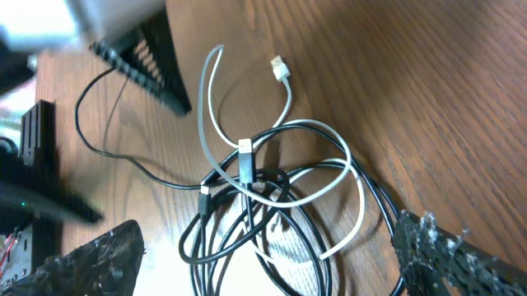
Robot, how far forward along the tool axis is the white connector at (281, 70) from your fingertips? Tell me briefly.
0.203m forward.
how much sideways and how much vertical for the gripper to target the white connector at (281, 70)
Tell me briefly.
Adjust 0.019m right and 0.030m up.
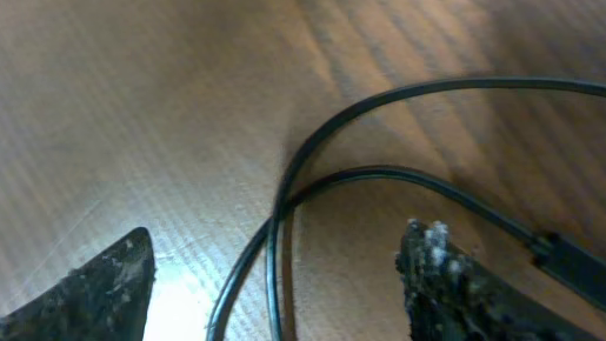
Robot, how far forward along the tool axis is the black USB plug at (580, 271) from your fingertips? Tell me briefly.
0.032m forward.
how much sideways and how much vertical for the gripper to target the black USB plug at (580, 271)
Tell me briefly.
Adjust 0.112m right and 0.033m down.
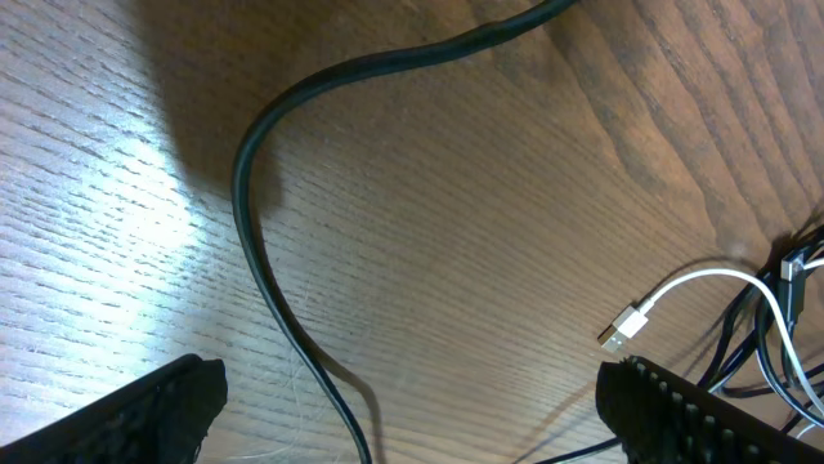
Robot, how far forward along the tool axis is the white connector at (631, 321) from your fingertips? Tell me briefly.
0.106m forward.
